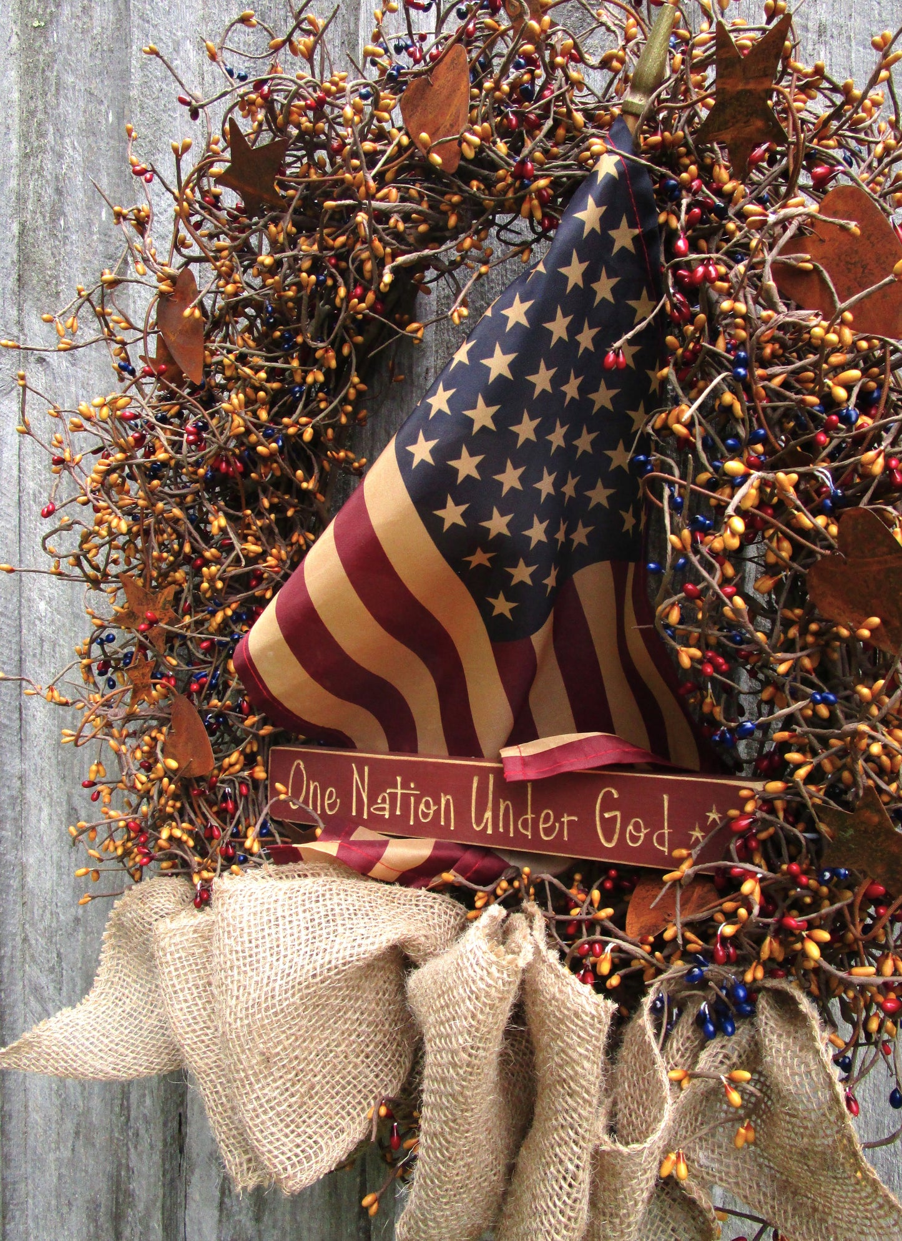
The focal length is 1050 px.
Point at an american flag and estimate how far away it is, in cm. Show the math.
Pixel: (499, 527)
Edges: (404, 751), (648, 180)
Span in pixels = sqrt((648 - 404)**2 + (751 - 180)**2) = 621 px
Physical span ~ 28.5 cm
Distance from the camera = focal length * physical span / span in pixels = 1050 * 28.5 / 621 = 48.2 cm
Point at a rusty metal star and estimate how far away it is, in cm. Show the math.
Pixel: (746, 96)
Edges: (736, 174), (781, 17)
Span in pixels = sqrt((781 - 736)**2 + (174 - 17)**2) = 163 px
Physical span ~ 6.2 cm
Distance from the camera = focal length * physical span / span in pixels = 1050 * 6.2 / 163 = 39.9 cm
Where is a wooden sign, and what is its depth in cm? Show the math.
Pixel: (504, 806)
Edges: (269, 783), (738, 806)
Span in pixels = sqrt((738 - 269)**2 + (806 - 783)**2) = 470 px
Physical span ~ 21.1 cm
Distance from the camera = focal length * physical span / span in pixels = 1050 * 21.1 / 470 = 47.1 cm
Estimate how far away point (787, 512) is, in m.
0.40
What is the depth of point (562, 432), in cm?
47.1
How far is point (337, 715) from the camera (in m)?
0.53
